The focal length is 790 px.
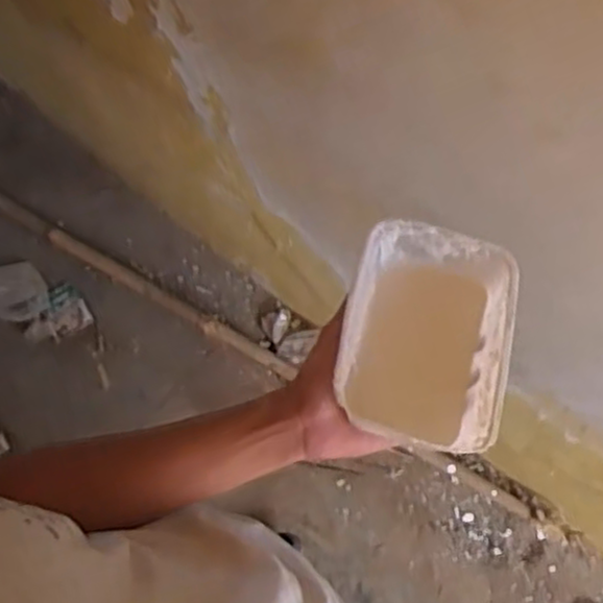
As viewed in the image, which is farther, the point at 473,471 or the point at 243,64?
the point at 473,471

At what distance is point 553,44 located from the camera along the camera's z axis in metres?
0.544

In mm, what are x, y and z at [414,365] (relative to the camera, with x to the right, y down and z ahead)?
(134, 76, 930)

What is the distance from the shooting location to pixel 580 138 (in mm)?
599

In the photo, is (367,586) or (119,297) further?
(119,297)

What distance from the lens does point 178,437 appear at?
572 millimetres

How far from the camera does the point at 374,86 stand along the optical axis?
2.453 feet

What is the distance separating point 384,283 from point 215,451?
1.352 feet

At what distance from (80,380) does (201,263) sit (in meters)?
0.357

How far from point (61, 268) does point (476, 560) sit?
1.065 m

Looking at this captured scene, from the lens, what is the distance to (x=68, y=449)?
0.565 meters

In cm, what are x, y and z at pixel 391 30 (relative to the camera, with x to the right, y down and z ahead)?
(7.4, -22.1, 65.2)

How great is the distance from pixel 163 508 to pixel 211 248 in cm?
122.9

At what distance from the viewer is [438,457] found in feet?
5.167

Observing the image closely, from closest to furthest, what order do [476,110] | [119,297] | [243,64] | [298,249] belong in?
1. [476,110]
2. [243,64]
3. [298,249]
4. [119,297]

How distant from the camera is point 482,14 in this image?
22.12 inches

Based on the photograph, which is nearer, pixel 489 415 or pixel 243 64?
pixel 489 415

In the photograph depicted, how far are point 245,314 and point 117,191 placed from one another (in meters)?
0.451

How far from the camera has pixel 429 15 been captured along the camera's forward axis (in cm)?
59.8

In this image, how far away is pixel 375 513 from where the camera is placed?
5.076 feet

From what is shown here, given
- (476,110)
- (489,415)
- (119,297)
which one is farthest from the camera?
(119,297)

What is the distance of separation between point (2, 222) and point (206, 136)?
0.805 m

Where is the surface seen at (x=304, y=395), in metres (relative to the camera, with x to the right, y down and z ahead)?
(0.002, 0.069, 0.579)
